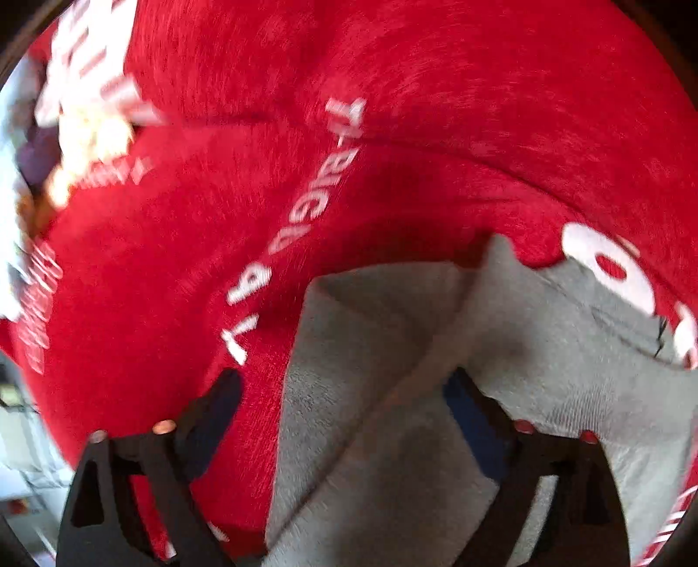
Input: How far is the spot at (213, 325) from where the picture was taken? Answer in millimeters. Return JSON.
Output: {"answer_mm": 154}
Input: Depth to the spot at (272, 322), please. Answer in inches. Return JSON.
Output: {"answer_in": 5.5}
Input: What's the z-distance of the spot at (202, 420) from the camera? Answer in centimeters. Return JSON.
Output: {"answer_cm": 7.4}
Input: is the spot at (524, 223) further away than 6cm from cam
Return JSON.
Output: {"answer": true}
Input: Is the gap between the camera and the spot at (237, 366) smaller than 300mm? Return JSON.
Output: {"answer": true}
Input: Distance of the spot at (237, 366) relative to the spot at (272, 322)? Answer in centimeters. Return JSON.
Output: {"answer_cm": 3.4}
